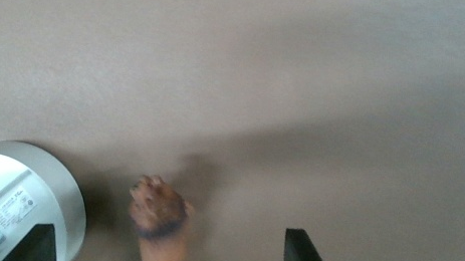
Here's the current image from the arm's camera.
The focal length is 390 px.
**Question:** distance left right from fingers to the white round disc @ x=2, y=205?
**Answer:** Maybe 124mm to the left.

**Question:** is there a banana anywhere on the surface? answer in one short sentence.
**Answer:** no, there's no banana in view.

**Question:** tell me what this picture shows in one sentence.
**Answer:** a plain greyish-brown surface with a white round object at the left, a small reddish-brown figurine-like object near the bottom, and dark gripper tips at the bottom edge.

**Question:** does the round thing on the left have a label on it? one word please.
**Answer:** yes

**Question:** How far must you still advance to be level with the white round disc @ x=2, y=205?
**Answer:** That'd be 105mm.

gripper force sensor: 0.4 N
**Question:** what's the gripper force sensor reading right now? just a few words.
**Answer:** it reads 0.4 N

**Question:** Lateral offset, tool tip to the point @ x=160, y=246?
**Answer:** It's 11mm to the left.

